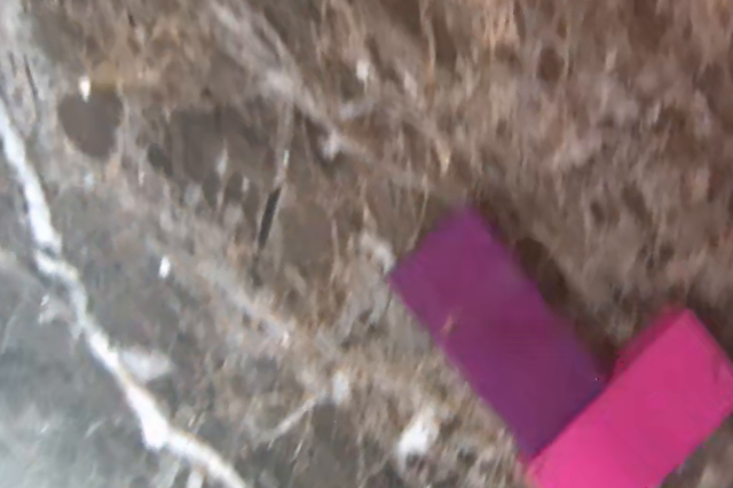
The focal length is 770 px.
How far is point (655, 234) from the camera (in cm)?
22.1
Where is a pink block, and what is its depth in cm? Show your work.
Position in the image: (674, 391)
Endpoints: (602, 392), (677, 467)
Size in pixels = sqrt((677 - 602)**2 + (467 - 392)**2) = 106 px
Actual size ~ 2.9 cm
Depth = focal length * actual size / size in pixels = 770 * 2.9 / 106 = 21.1 cm
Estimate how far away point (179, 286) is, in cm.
20.6
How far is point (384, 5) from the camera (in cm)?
20.5
